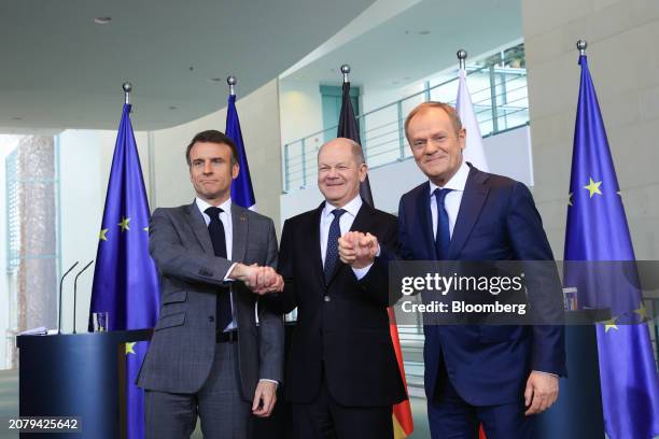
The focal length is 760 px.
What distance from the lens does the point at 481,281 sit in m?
2.01

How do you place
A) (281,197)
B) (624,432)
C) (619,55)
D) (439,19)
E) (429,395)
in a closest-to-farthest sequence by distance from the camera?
(429,395) → (624,432) → (619,55) → (439,19) → (281,197)

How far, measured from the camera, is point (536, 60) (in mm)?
7770

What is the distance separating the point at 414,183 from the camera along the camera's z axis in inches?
435

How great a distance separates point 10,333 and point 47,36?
13585mm

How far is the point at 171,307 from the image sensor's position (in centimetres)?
259

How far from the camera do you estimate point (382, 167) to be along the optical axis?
1163cm

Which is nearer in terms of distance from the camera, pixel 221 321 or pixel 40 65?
pixel 221 321

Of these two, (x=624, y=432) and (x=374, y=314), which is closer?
(x=374, y=314)

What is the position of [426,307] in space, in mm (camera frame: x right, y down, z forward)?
(264, 237, 2053)

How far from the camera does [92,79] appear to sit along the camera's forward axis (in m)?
7.14

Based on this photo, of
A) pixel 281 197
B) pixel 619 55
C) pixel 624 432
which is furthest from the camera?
pixel 281 197

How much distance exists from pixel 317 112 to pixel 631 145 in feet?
32.4

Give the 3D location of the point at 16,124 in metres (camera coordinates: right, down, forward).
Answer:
(-3.65, -1.11, 8.84)

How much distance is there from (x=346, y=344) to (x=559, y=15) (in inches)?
233

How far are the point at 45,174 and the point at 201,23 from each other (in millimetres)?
13087

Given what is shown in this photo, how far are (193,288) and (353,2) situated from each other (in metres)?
3.62

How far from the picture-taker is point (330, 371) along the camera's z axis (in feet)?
8.15

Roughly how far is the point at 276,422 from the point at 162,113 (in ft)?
18.1

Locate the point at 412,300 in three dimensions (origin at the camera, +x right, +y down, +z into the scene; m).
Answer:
(0.23, 0.22, 2.06)

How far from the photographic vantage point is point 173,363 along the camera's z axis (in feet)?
8.24

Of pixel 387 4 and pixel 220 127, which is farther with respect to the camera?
pixel 220 127

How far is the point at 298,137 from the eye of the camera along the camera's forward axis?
614 inches
